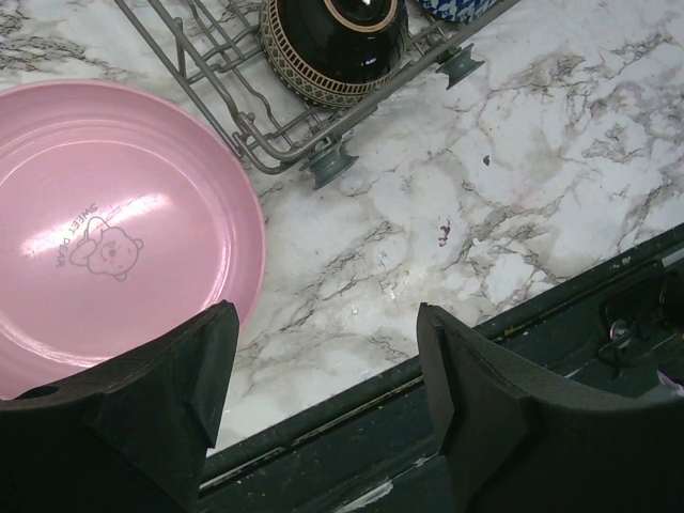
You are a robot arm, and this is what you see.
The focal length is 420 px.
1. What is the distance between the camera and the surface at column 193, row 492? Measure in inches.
4.3 in from the camera.
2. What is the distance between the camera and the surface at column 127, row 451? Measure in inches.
2.9 in from the camera.
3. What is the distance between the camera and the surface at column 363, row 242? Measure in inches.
13.7 in from the camera.
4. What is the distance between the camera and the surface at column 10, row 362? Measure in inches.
9.8 in from the camera.
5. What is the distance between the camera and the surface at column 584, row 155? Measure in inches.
17.0 in from the camera.
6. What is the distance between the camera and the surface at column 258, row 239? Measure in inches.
11.1 in from the camera.
